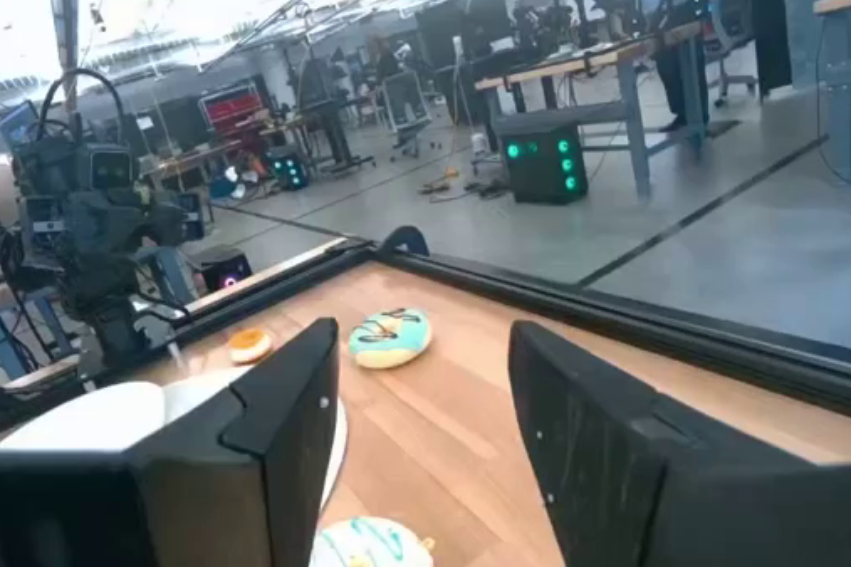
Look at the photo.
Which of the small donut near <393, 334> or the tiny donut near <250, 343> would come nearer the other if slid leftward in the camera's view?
the small donut
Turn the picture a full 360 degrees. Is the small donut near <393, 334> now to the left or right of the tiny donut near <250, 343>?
right
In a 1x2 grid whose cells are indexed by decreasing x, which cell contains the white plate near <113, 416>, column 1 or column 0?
column 1
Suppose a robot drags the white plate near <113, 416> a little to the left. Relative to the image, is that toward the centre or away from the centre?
away from the centre
